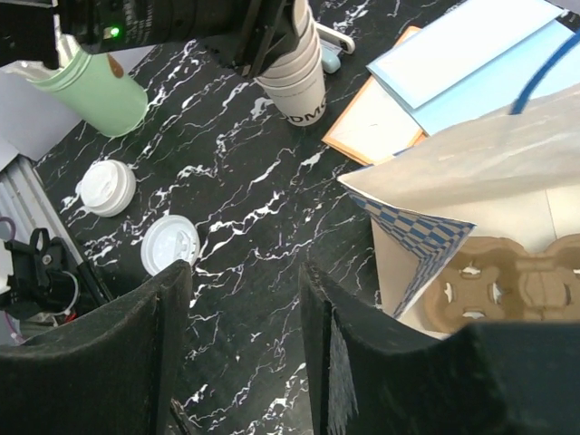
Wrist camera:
Q1. Please tell me whether the surface at (545, 167) or the surface at (55, 309) is farther from the camera.
A1. the surface at (55, 309)

Q2. Along the optical axis, what's the offset from the surface at (287, 343) to the surface at (25, 202)?
A2. 0.184 m

Q3. Of the surface at (192, 317) and the surface at (229, 78), which sits deeper in the scene?
A3. the surface at (229, 78)

Q4. Tell me the distance from the viewpoint to the surface at (285, 373).
A4. 0.468 m

Q5. Not the pixel distance, the real one: how far is the surface at (25, 202) from the surface at (229, 78)?
A5. 0.422 m

Q6. What is the direct line distance between the surface at (287, 343) and the surface at (55, 309)?
A6. 0.327 m

